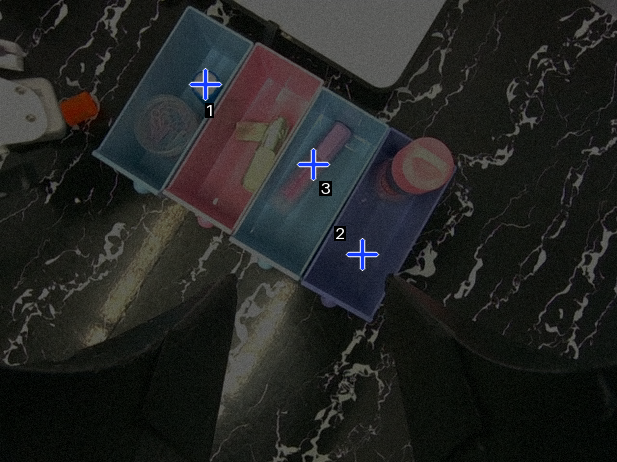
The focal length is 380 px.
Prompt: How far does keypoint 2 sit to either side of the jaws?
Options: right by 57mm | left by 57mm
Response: right by 57mm

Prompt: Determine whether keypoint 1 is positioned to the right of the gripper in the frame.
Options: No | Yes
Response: No

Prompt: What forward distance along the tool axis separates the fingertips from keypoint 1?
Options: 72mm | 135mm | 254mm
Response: 254mm

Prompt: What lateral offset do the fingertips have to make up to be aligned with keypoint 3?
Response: Right by 4mm.

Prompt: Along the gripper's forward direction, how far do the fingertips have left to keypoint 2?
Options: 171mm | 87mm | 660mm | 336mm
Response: 171mm

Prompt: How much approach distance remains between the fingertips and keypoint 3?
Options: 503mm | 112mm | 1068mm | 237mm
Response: 237mm

